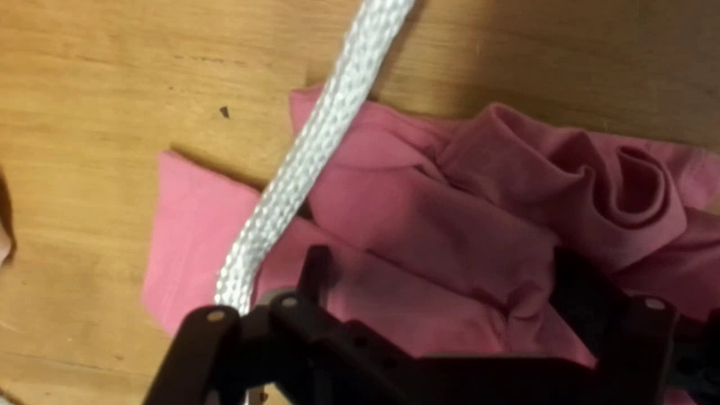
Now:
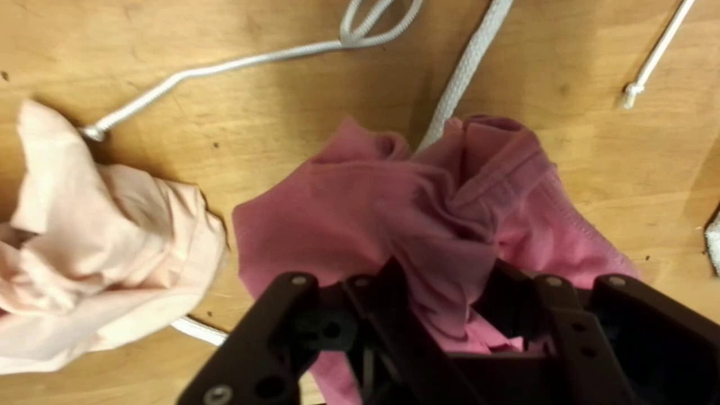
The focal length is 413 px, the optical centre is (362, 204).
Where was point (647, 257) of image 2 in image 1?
out of view
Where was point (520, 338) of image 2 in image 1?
on the gripper
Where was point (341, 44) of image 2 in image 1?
out of view
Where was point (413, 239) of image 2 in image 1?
moved
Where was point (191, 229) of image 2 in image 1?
out of view
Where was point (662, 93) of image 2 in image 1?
out of view
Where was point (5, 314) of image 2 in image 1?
out of view
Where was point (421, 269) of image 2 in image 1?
moved
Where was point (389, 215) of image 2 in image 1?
moved
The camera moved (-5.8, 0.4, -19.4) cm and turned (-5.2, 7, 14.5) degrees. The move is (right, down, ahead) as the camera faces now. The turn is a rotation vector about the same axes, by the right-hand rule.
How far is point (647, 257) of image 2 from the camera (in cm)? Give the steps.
Match in image 1: out of view, so can't triangulate
Estimated depth ≈ 43.3 cm
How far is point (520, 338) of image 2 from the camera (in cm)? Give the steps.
Match in image 1: it moves with the camera, so can't triangulate
Estimated depth ≈ 10.3 cm
